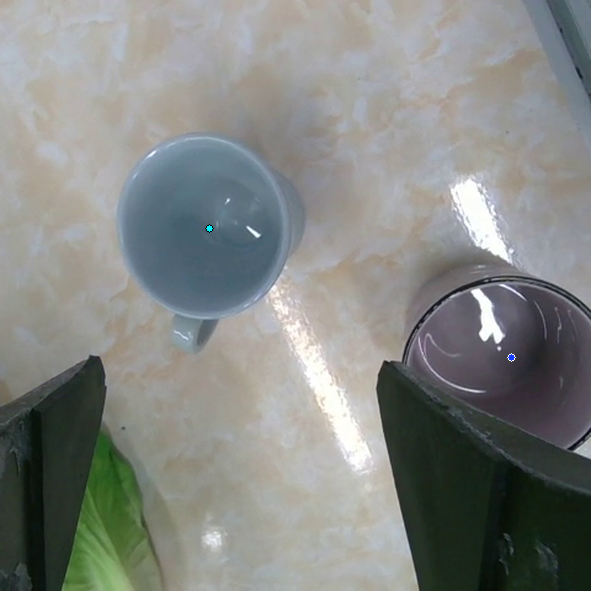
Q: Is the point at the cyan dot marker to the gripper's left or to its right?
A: Left.
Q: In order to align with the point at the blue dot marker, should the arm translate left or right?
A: Right.
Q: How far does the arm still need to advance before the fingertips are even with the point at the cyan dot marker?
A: 16.0 centimeters.
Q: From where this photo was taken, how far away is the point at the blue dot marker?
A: 31.1 centimeters.
